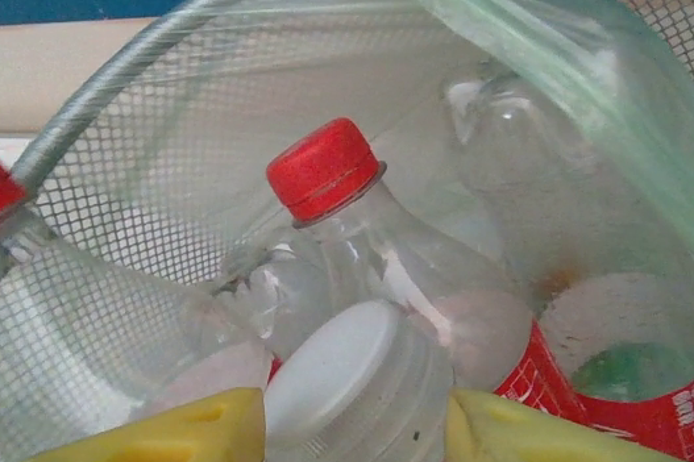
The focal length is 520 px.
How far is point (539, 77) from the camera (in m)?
0.124
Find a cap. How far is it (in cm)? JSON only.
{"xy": [327, 169], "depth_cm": 13.6}
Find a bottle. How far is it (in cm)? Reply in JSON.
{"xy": [382, 252], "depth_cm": 14.5}
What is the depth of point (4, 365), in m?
0.121
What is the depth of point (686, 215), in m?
0.131
